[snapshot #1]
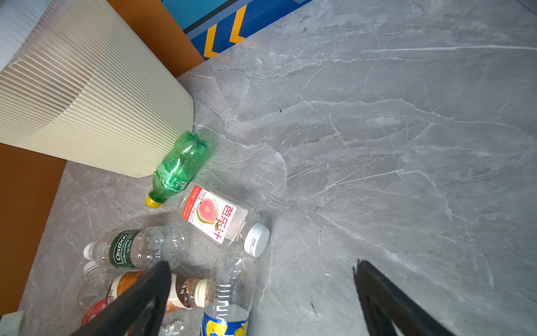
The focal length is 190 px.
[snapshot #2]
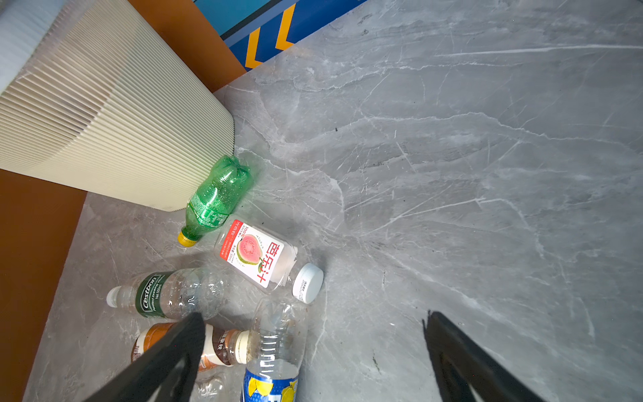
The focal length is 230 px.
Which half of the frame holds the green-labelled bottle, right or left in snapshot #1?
Left.
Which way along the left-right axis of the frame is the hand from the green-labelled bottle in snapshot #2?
Right.
